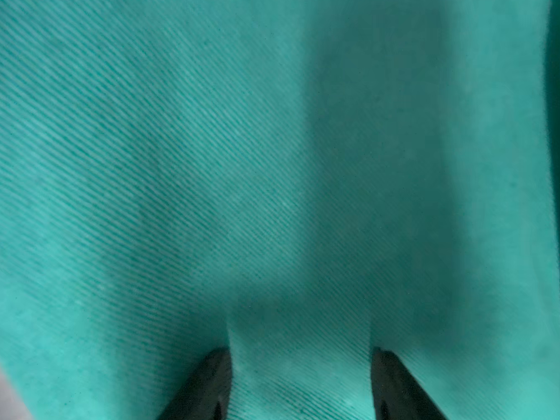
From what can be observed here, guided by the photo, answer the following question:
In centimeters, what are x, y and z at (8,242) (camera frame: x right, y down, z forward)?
(-6.9, 0.8, 7.7)

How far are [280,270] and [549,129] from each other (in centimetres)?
12.3

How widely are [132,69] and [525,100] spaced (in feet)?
0.46

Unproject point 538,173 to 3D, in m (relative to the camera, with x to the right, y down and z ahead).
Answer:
(0.106, -0.014, 0.108)

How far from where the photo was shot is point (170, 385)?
3.46 inches

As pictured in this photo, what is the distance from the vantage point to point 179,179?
0.273 ft

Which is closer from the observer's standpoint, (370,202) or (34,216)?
(34,216)

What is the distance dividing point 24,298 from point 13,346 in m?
0.01

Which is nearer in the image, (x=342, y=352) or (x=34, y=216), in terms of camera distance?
(x=34, y=216)

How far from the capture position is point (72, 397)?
0.09 meters

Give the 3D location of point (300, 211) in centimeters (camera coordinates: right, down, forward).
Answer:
(0.7, 0.0, 9.1)

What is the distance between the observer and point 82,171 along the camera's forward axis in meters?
0.08

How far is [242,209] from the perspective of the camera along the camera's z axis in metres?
0.09

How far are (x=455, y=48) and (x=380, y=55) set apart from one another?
0.03 meters

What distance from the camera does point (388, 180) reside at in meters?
0.10

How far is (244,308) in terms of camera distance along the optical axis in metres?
0.09

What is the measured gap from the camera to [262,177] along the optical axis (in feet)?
0.29

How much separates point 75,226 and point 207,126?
4.3cm

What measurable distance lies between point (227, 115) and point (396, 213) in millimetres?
66

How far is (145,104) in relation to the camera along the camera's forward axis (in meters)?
0.08
